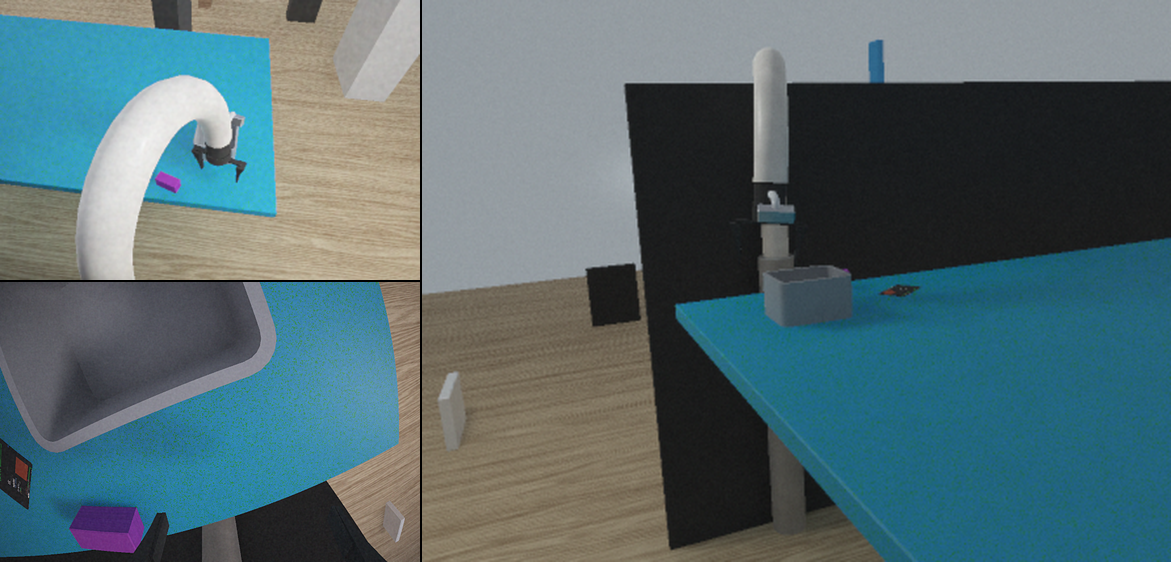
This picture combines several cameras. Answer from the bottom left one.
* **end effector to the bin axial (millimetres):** 58
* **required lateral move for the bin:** left
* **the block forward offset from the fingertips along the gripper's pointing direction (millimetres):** 26
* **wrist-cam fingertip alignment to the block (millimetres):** left: 120 / down: 52
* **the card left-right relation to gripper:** left
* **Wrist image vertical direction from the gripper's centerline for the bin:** up
